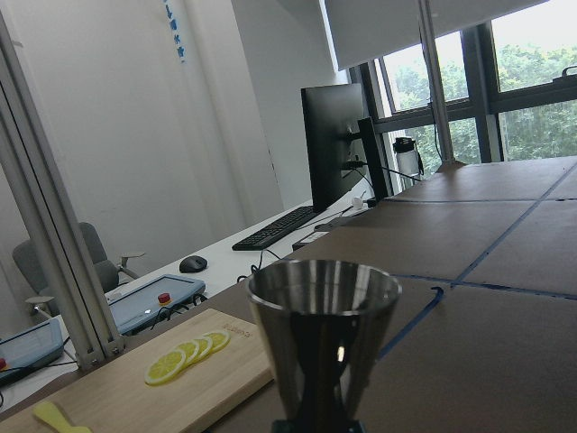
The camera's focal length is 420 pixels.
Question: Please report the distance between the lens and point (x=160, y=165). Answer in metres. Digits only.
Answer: 2.8

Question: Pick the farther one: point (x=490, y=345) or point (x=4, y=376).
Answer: point (x=4, y=376)

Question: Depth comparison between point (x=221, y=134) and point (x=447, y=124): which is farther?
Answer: point (x=221, y=134)

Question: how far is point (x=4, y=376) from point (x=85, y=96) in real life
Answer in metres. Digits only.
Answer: 2.0

